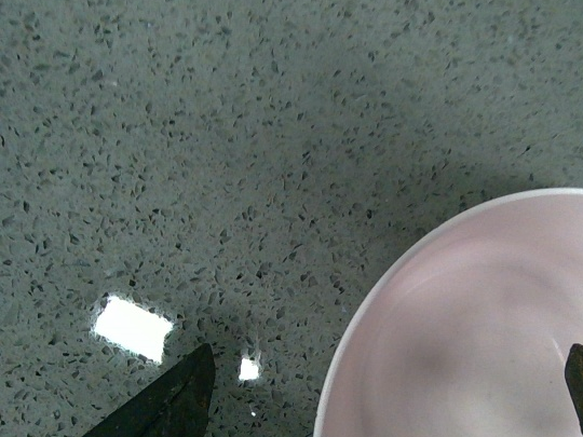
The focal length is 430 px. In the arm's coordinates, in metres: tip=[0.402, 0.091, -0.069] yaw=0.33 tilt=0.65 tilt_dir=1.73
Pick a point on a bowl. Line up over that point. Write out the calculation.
Bowl: pixel (447, 414)
Where the gripper would land: (359, 344)
Gap right in the image: about 0.028 m
Gap up in the image: about -0.022 m
Image right, in the arm's axes = (cos(yaw), sin(yaw)) = (cos(0.33), sin(0.33)) = (0.946, 0.324)
Image up, in the arm's axes = (-sin(yaw), cos(yaw)) = (-0.324, 0.946)
Move = gap right * image right + gap up * image up = 0.028 * (0.946, 0.324) + (-0.022) * (-0.324, 0.946) = (0.034, -0.012) m
Target = tip + move = (0.402, 0.091) + (0.034, -0.012) = (0.436, 0.079) m
Distance to move = sqrt(0.034^2 + (-0.012)^2) = 0.036 m
Lined up before the move (within 0.02 m)? 0.036 >= 0.02, so no
